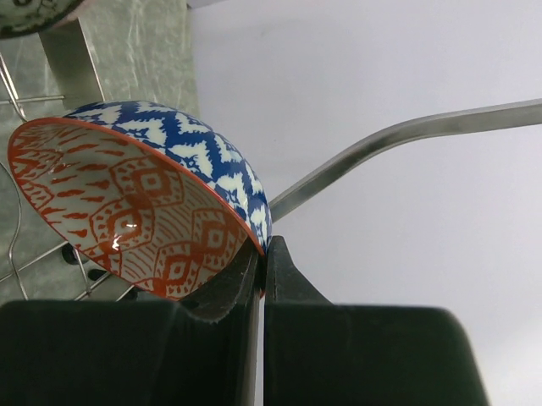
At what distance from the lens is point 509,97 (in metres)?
0.43

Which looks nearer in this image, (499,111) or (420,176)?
(499,111)

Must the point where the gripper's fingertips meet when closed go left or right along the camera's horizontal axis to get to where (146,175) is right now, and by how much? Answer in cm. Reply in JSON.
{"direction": "left", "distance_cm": 5.8}

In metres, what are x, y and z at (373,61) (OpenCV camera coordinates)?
(0.133, -0.194, 0.460)

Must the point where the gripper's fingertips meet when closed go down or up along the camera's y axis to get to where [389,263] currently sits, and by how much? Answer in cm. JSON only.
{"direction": "down", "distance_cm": 7.2}

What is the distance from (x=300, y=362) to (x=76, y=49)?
22.2 cm

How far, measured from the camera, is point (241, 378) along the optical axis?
2.55 inches

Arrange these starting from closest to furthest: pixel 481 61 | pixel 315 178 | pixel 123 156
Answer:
pixel 123 156
pixel 315 178
pixel 481 61

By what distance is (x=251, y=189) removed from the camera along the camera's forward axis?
0.416 feet

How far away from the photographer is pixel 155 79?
15.35 inches

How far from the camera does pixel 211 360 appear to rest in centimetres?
5.2

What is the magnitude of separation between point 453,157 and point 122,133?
45.3 centimetres

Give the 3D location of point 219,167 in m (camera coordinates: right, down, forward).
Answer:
(-0.020, -0.011, 0.114)

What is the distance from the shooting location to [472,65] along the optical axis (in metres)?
0.43

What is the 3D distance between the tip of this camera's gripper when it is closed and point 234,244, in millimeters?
23

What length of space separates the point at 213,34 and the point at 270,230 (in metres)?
0.47

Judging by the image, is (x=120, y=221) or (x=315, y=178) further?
(x=315, y=178)

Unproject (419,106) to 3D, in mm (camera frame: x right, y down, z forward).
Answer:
(193, -130, 453)

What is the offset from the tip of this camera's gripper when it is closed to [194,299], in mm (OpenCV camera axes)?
(-14, 5, -71)

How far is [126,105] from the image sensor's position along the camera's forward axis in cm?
11.6

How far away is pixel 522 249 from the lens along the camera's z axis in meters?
0.44

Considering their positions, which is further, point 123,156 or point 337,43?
point 337,43

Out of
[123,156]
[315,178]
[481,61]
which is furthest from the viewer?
[481,61]

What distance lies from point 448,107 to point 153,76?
0.38 meters

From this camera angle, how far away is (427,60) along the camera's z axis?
1.460 feet

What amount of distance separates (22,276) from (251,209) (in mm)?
192

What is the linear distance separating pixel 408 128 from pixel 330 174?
4.8 cm
